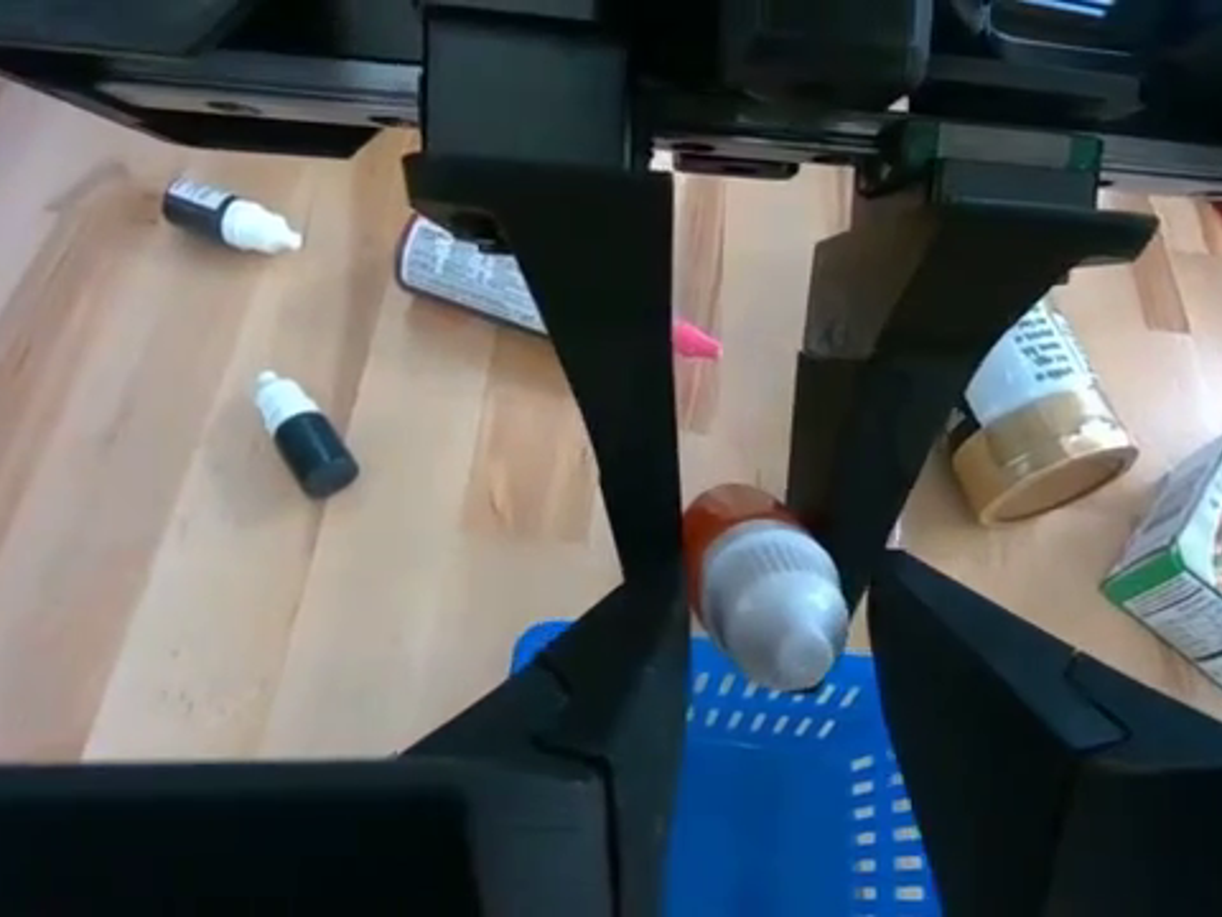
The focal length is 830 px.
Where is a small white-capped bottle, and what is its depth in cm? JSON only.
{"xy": [217, 215], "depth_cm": 30.2}
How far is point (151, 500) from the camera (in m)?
0.264
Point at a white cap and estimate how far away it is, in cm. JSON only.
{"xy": [770, 584], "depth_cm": 9.3}
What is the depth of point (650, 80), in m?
0.101
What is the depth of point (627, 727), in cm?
6.5
